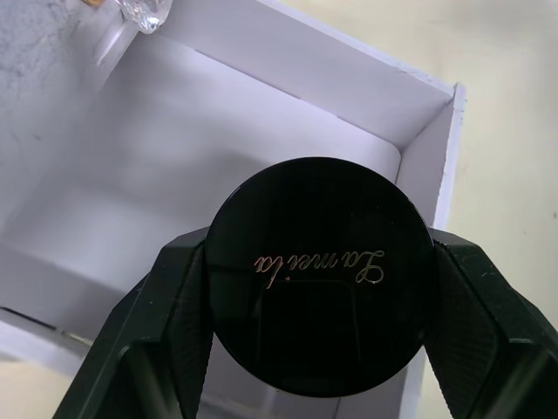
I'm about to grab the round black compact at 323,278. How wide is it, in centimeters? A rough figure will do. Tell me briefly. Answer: Edge to edge, the round black compact at 323,278 spans 5 cm.
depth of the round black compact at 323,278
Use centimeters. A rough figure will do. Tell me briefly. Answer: The camera sees the round black compact at 323,278 at a depth of 7 cm.
